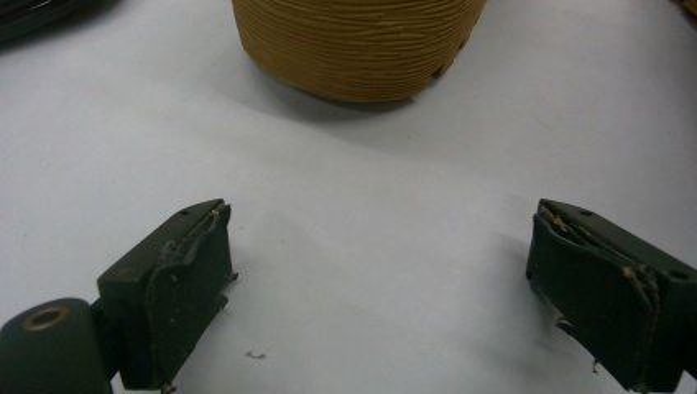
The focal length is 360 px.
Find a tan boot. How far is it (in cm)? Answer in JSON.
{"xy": [354, 50], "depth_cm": 10.3}
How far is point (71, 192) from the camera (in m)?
0.11
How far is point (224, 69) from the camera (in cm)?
14.0
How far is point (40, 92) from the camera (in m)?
0.13
